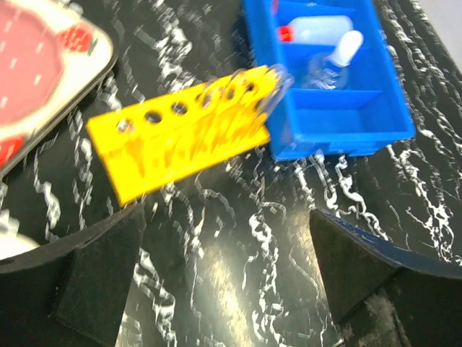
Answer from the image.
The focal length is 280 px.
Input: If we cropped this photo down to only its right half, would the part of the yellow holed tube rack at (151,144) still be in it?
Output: no
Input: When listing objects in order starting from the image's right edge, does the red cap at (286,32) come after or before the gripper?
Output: before
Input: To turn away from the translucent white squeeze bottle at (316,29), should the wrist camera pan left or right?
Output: left
